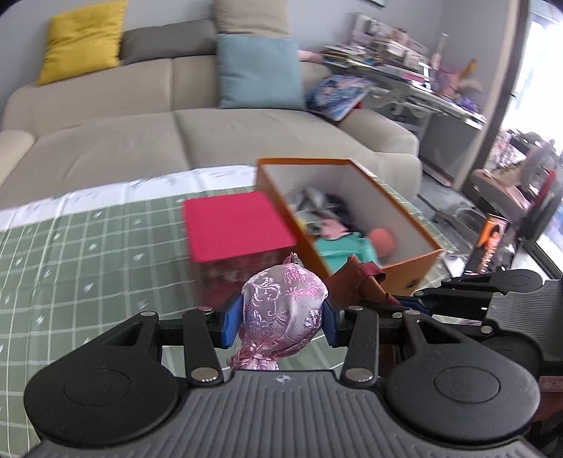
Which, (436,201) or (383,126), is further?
(436,201)

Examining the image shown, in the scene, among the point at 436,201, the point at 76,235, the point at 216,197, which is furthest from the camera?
the point at 436,201

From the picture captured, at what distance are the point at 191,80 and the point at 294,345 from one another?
124.7 cm

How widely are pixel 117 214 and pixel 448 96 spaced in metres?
2.16

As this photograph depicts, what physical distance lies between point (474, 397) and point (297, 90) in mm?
1316

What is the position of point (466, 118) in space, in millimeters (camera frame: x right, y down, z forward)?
(1232, -786, 1329)

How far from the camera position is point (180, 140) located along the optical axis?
29.86 inches

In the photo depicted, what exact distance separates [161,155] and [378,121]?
3.058ft

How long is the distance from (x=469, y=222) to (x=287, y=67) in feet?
4.68

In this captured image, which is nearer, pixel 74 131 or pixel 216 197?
pixel 216 197

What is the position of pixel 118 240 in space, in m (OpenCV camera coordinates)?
(-0.290, 0.010, 0.395)

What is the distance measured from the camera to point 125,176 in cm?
55.4

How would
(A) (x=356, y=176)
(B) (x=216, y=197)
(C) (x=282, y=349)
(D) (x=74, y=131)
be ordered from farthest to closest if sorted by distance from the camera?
1. (D) (x=74, y=131)
2. (A) (x=356, y=176)
3. (B) (x=216, y=197)
4. (C) (x=282, y=349)

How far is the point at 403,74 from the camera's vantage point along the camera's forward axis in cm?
100.9

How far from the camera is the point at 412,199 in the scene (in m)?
1.15

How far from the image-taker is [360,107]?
119.0cm

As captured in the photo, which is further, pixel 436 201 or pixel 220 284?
pixel 436 201

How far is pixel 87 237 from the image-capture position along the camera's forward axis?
0.38m

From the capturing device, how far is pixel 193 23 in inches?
36.00

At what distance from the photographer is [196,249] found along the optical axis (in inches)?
10.33

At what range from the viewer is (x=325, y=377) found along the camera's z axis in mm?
59

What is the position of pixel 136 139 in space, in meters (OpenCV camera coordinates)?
(-0.464, -0.301, 0.695)

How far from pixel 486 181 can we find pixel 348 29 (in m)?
1.26
